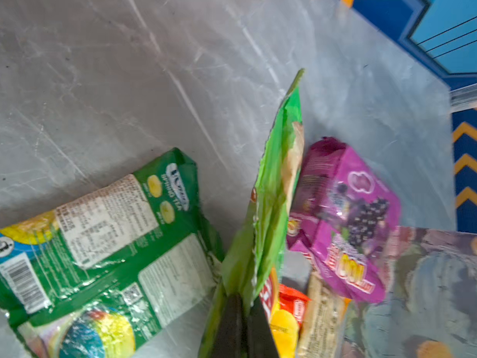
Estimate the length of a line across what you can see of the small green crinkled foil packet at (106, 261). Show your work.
Physical size ~ 12.0 cm
Edges: (79, 198), (143, 343)
Apparent size = sqrt((143 - 79)**2 + (343 - 198)**2) = 158 px
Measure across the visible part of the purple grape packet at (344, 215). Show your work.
Physical size ~ 16.1 cm
Edges: (331, 286), (356, 153)
Apparent size = sqrt((356 - 331)**2 + (286 - 153)**2) = 135 px
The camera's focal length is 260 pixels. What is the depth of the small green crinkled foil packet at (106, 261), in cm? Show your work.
Distance from the camera = focal length * physical size / apparent size = 260 * 12.0 / 158 = 19.7 cm
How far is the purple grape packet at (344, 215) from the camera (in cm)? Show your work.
Distance from the camera = focal length * physical size / apparent size = 260 * 16.1 / 135 = 31.0 cm
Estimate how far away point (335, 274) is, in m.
0.309
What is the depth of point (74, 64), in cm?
22.3
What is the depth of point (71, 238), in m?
0.188
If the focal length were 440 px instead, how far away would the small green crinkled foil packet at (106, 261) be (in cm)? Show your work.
Distance from the camera = focal length * physical size / apparent size = 440 * 12.0 / 158 = 33.4 cm
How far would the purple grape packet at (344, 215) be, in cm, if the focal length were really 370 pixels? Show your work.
Distance from the camera = focal length * physical size / apparent size = 370 * 16.1 / 135 = 44.1 cm
